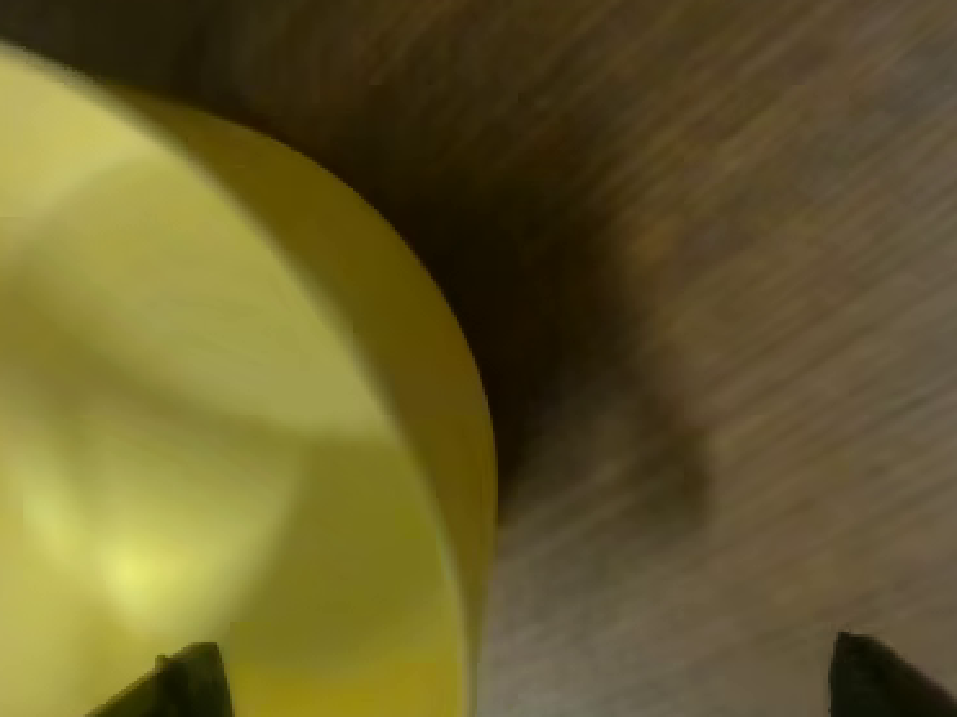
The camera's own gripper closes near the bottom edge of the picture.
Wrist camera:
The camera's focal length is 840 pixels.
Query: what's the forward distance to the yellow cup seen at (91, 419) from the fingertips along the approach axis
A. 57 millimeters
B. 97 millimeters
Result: A
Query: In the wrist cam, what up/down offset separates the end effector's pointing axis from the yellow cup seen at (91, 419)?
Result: up 5 millimeters
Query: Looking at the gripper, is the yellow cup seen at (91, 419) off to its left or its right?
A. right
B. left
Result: B
